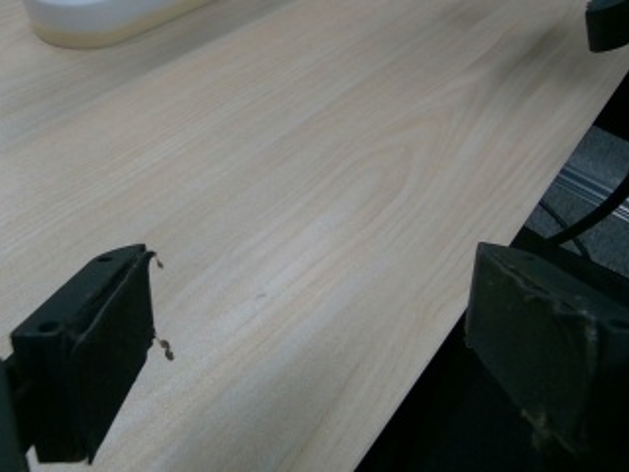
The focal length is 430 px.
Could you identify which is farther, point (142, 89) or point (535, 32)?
point (535, 32)

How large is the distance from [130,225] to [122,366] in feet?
0.329

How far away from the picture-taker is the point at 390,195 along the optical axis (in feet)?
0.634

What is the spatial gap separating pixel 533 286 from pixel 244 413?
0.295 ft

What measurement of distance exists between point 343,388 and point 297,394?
0.049 ft

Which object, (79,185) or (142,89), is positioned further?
(142,89)

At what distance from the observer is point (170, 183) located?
7.03 inches

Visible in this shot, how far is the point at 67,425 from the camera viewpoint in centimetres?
5.9

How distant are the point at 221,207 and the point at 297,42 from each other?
0.140m

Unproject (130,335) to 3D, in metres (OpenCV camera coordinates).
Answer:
(-0.034, 0.018, 0.076)

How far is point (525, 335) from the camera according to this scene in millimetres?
79

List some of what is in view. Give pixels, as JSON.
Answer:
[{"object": "tray", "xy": [105, 14]}]

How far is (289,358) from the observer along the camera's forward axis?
14.1cm

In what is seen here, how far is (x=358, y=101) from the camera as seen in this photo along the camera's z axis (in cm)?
23.2

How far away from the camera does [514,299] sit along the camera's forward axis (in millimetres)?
82

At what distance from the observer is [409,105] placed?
0.236 m

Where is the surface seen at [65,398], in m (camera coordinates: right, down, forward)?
(-0.035, 0.023, 0.058)

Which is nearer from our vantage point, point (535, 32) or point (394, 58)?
point (394, 58)
